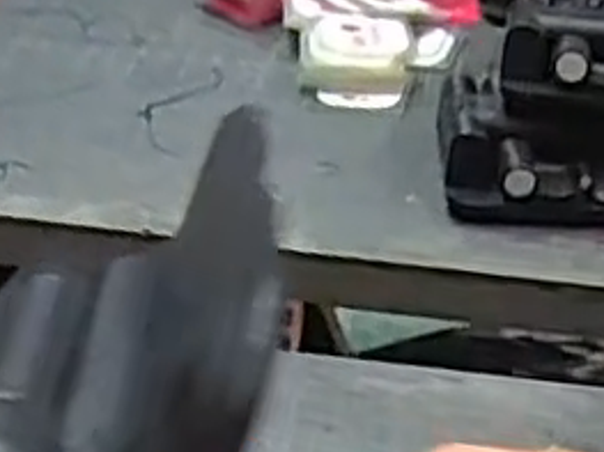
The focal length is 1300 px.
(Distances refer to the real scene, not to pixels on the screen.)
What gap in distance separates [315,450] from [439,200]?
4.60 inches

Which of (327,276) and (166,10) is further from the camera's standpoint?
(166,10)

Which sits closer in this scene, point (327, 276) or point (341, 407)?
point (341, 407)

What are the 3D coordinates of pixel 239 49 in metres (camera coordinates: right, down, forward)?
(-0.024, -0.068, 0.494)

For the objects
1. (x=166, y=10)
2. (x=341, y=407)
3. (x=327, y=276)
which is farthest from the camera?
(x=166, y=10)

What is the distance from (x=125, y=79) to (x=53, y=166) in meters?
0.067

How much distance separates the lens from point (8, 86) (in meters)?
0.469

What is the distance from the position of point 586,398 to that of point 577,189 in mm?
83

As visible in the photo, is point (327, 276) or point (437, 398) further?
point (327, 276)

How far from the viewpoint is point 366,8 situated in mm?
498

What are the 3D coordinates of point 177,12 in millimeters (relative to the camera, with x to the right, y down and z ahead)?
(-51, -87, 526)

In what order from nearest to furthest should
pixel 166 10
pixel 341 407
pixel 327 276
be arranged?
pixel 341 407, pixel 327 276, pixel 166 10

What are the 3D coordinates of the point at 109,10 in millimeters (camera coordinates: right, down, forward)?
(-79, -89, 529)

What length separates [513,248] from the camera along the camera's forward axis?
0.377 meters

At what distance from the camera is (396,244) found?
14.93 inches

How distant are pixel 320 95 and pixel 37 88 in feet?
0.336

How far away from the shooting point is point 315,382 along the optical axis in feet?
1.079

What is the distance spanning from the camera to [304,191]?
15.89 inches

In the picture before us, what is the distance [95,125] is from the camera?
1.447 feet

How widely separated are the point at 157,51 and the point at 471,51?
0.120 m

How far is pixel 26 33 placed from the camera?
20.06 inches

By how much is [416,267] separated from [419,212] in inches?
1.13

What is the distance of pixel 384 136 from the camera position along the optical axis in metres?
0.443
